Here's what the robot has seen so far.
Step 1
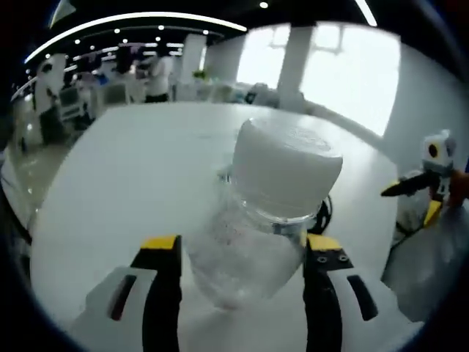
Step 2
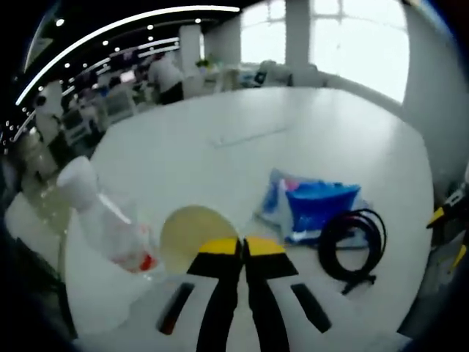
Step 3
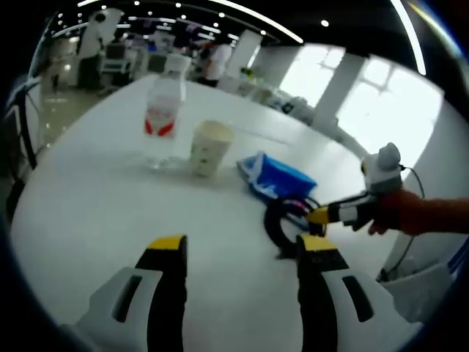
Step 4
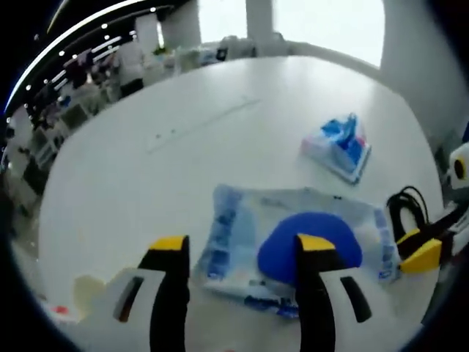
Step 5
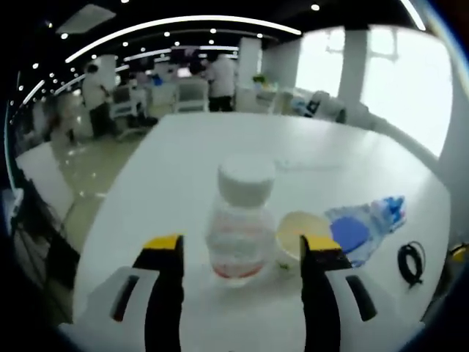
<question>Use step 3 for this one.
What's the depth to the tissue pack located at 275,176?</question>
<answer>0.29m</answer>
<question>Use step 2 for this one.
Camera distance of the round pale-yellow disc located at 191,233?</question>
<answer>0.11m</answer>
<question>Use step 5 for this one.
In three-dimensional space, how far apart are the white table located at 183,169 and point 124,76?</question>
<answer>3.58m</answer>
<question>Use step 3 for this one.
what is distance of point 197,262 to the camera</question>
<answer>0.15m</answer>
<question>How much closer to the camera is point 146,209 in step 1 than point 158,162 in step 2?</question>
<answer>0.14m</answer>
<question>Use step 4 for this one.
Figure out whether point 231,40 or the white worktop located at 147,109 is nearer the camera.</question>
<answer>the white worktop located at 147,109</answer>
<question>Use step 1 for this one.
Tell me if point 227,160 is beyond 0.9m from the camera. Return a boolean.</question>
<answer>false</answer>
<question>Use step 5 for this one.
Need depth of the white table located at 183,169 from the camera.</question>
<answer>0.37m</answer>
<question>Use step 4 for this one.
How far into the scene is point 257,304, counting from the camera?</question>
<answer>0.09m</answer>
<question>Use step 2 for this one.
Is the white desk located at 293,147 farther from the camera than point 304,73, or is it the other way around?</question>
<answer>point 304,73</answer>
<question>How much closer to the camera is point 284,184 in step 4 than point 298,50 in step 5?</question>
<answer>3.08m</answer>
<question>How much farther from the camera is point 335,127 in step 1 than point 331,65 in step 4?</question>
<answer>0.35m</answer>
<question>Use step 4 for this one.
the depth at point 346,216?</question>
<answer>0.14m</answer>
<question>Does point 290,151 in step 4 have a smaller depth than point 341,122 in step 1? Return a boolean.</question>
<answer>true</answer>
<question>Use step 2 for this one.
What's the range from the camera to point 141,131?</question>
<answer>0.50m</answer>
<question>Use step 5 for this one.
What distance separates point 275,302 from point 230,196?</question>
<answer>0.17m</answer>
